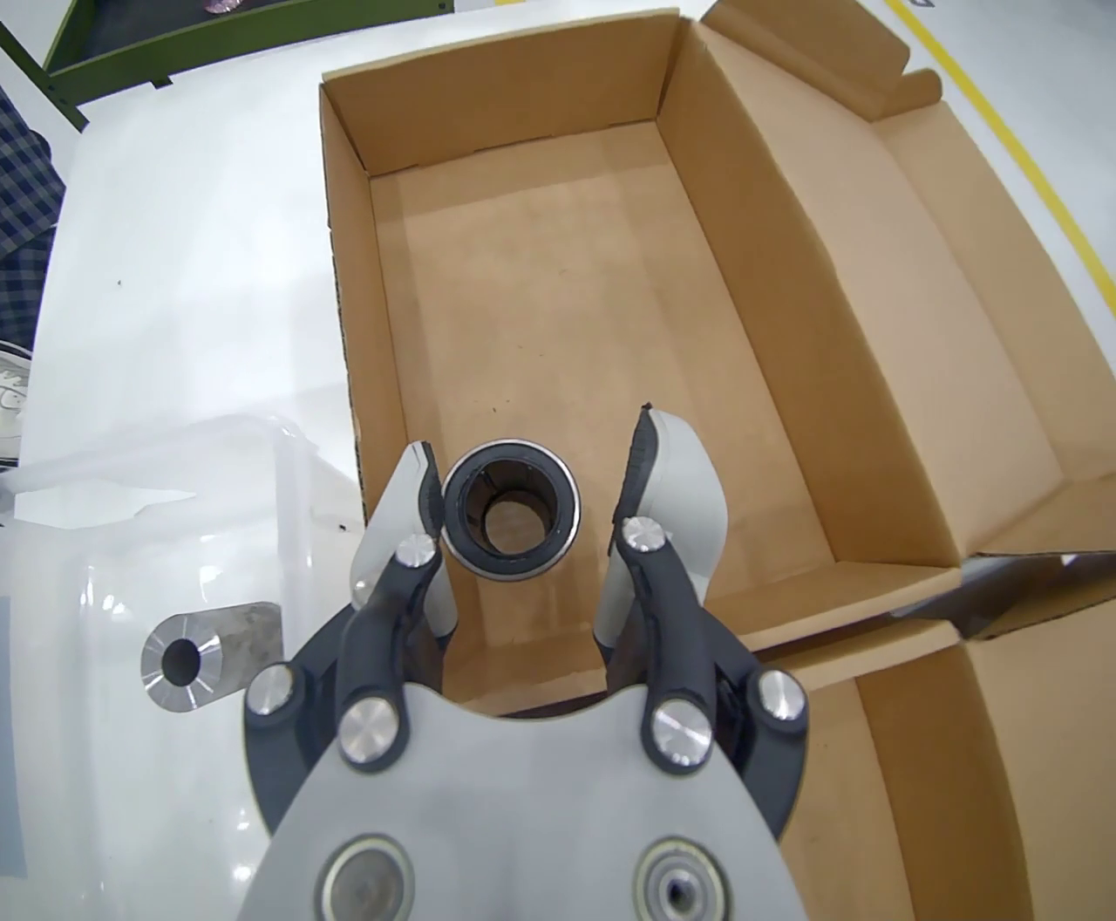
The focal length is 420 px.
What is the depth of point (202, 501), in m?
0.221
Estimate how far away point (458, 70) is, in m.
0.225
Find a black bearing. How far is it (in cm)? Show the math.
Pixel: (461, 516)
Edge pixels: (511, 439), (514, 581)
Size in the image = sqrt((514 - 511)^2 + (581 - 439)^2) = 142 px
Physical size ≈ 5.0 cm
Distance = focal length * physical size / size in the image = 420 * 5.0 / 142 = 14.8 cm
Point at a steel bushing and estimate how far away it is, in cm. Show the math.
Pixel: (188, 663)
Edge pixels: (207, 608), (214, 701)
Size in the image = sqrt((214 - 207)^2 + (701 - 608)^2) = 93 px
Physical size ≈ 3.5 cm
Distance = focal length * physical size / size in the image = 420 * 3.5 / 93 = 15.8 cm
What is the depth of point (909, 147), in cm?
29.2
